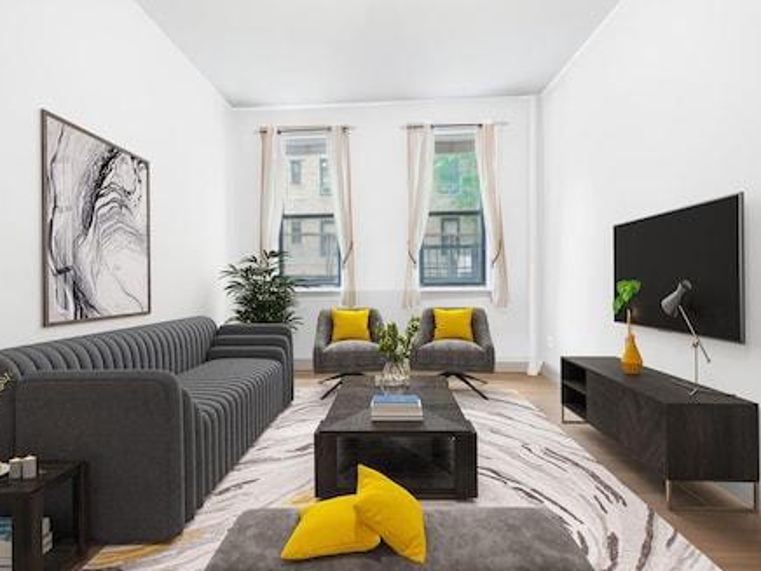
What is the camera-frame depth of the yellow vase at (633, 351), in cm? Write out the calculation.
Edges: (627, 334), (637, 375)
Real size parallel to the image plane ≈ 27.4 cm
Apparent size = sqrt((637 - 627)^2 + (375 - 334)^2) = 42 px
Focal length ≈ 550 px
Distance from the camera = focal length * real size / apparent size = 550 * 27.4 / 42 = 358.8 cm
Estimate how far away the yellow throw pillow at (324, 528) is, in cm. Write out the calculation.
Edges: (281, 550), (381, 537)
Real size parallel to the image plane ≈ 32.1 cm
Apparent size = sqrt((381 - 281)^2 + (550 - 537)^2) = 101 px
Distance from the camera = focal length * real size / apparent size = 550 * 32.1 / 101 = 174.8 cm
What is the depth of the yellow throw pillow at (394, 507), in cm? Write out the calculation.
Edges: (359, 465), (423, 562)
Real size parallel to the image plane ≈ 37.7 cm
Apparent size = sqrt((423 - 359)^2 + (562 - 465)^2) = 116 px
Distance from the camera = focal length * real size / apparent size = 550 * 37.7 / 116 = 178.8 cm
